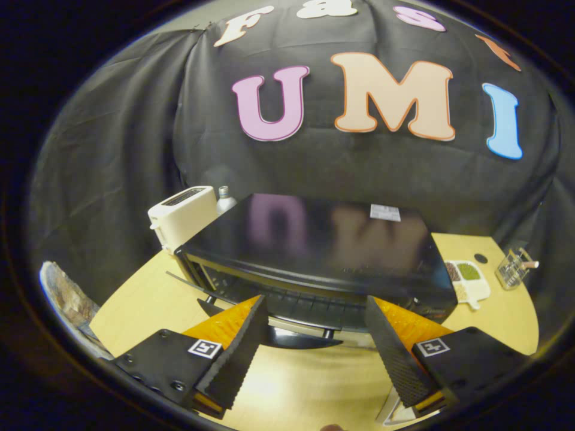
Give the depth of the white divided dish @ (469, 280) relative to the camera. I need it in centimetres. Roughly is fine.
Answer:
about 28 cm
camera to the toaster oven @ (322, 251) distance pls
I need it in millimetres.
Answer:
about 204 mm
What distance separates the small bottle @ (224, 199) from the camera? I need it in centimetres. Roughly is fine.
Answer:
about 47 cm
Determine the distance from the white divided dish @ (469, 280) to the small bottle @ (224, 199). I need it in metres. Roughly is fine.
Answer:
about 0.63 m
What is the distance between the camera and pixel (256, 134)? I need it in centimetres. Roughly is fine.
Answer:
about 63 cm
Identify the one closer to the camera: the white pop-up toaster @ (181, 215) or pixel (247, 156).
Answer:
the white pop-up toaster @ (181, 215)
